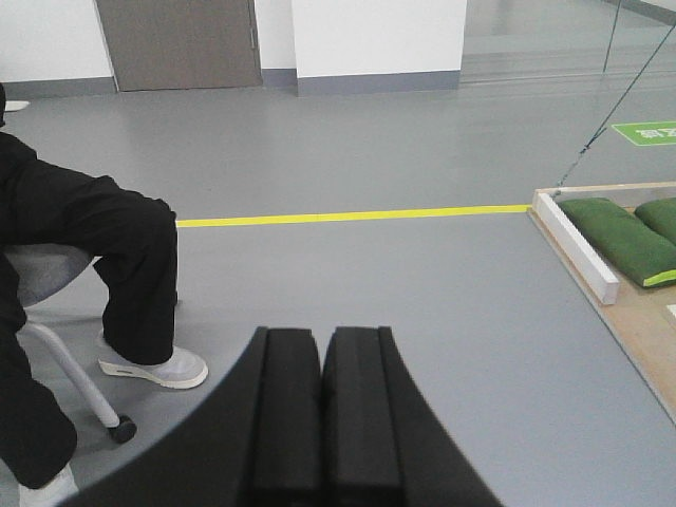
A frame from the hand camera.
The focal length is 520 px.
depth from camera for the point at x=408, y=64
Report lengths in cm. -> 304.3
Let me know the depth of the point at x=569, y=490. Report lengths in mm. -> 1015
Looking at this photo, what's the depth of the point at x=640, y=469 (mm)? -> 1042
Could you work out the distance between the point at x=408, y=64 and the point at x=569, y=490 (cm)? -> 250.4
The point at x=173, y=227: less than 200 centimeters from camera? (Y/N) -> Y
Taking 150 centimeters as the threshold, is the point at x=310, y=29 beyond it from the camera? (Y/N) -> Y
